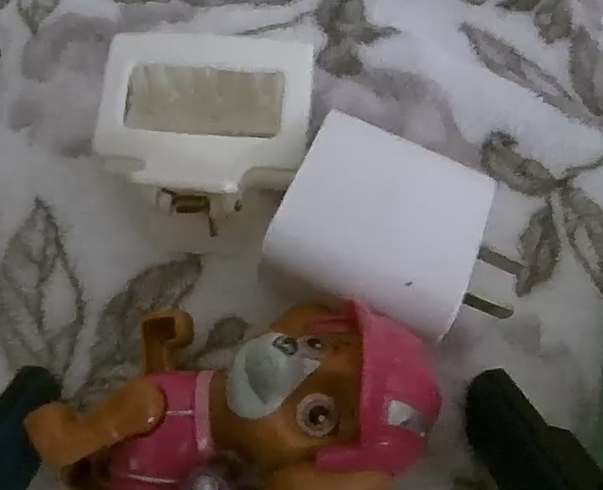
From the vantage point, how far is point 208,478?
8.1cm

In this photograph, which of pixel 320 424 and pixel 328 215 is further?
pixel 328 215

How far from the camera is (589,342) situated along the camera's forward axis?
121 mm

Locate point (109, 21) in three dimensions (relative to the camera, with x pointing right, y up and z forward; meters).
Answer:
(-0.066, 0.078, 0.158)

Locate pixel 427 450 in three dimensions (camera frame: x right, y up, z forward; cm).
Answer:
(3.0, -4.7, 11.0)

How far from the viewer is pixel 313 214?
0.102 meters

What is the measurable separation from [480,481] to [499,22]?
148 millimetres

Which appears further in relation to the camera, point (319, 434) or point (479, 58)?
point (479, 58)

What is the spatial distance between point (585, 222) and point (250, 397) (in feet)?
0.362

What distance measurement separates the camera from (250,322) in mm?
119

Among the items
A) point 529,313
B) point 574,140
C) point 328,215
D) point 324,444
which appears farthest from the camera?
point 574,140

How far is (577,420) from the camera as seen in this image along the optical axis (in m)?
0.113

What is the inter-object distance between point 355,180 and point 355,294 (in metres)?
0.024

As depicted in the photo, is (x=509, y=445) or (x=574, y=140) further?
(x=574, y=140)

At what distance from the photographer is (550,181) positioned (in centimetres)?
14.0

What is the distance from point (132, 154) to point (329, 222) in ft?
0.153

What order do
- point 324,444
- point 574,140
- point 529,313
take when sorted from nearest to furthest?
point 324,444 < point 529,313 < point 574,140

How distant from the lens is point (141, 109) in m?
0.113

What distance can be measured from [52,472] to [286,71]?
109mm

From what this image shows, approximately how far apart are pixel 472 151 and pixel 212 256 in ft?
0.260

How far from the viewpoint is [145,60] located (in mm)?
114

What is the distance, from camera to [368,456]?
7.9 cm

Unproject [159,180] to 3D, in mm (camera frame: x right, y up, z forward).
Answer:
(-31, 14, 108)
